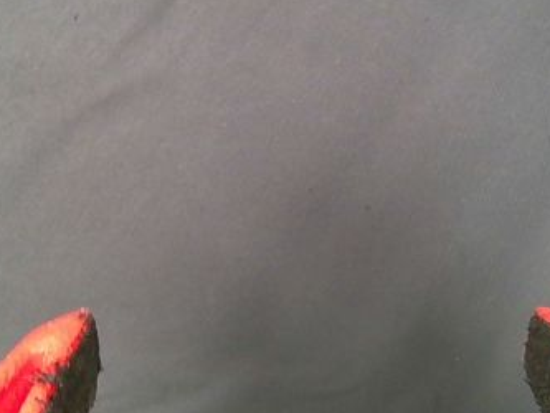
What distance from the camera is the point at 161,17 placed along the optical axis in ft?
0.598

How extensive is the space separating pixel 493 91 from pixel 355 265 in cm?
6.8

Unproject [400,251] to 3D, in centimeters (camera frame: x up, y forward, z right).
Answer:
(-1.4, 20.2, 3.9)

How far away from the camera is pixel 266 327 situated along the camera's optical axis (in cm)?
20.4

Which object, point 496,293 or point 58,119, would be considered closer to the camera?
point 58,119

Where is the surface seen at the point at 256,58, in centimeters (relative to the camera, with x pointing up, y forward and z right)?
(4.4, 18.7, -0.5)

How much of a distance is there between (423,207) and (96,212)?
0.101 metres

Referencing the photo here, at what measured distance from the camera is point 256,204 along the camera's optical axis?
19.6 centimetres

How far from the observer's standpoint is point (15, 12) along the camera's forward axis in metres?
0.179

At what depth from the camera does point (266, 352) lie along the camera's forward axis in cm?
20.6

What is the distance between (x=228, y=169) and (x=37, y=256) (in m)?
0.065

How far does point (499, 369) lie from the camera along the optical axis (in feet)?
0.696

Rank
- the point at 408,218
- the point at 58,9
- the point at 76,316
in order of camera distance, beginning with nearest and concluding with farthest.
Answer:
the point at 76,316 < the point at 58,9 < the point at 408,218

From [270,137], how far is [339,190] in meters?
0.027

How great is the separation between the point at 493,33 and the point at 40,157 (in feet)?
0.460

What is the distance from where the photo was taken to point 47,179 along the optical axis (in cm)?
19.0

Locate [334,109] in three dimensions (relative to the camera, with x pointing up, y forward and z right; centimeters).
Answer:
(2.9, 19.2, 1.8)

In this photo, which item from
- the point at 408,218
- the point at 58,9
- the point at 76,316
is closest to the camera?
the point at 76,316

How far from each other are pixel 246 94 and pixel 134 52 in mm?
35

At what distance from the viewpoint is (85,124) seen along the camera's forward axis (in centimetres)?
18.7

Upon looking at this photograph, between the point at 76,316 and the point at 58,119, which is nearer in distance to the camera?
the point at 76,316

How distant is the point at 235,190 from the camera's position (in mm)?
195
